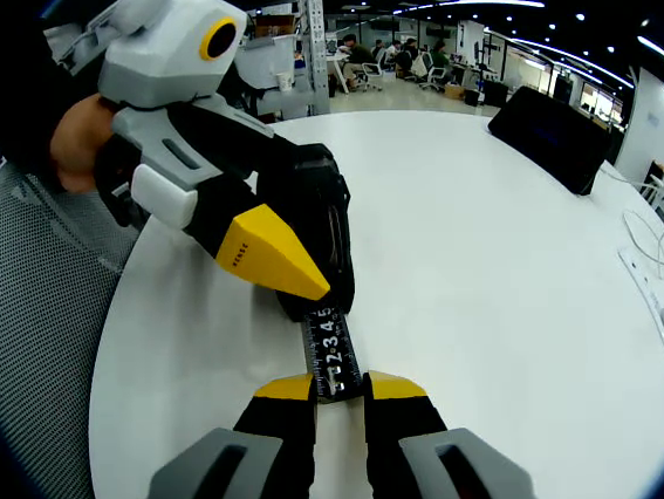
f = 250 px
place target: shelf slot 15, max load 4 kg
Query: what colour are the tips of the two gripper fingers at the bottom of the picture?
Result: they're yellow.
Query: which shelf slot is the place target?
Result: the place target is shelf slot 15.
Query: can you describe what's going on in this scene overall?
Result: a gripper with black, grey and yellow parts is at a white table, with its fingertips at the end of a black strip with white numbers on it. another grey, black and yellow device is held over the strip from the left. behind the table there's an open office with people sitting at desks.
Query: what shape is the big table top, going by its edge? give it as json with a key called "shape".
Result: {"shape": "rounded"}
Query: Could you tell me how far apart the spot near (x=321, y=227) and the spot at (x=221, y=305) really are (centimeters)?
Result: 9.6
